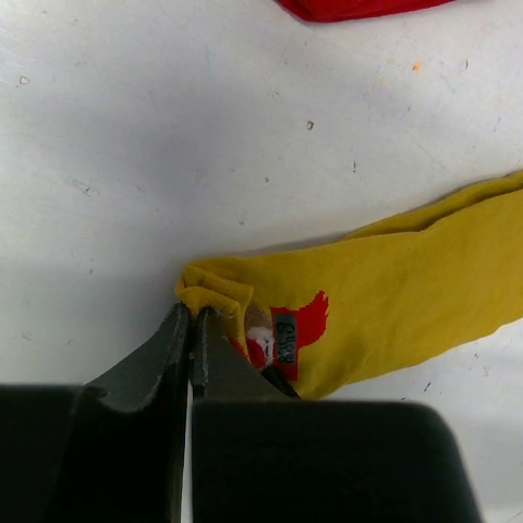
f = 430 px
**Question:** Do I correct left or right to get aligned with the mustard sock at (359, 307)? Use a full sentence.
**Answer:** The mustard sock at (359, 307) is positioned to the gripper's right.

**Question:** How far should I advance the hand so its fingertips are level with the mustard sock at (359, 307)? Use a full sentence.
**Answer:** Along where the gripper points, the separation between its tips and the mustard sock at (359, 307) is 2.3 centimeters.

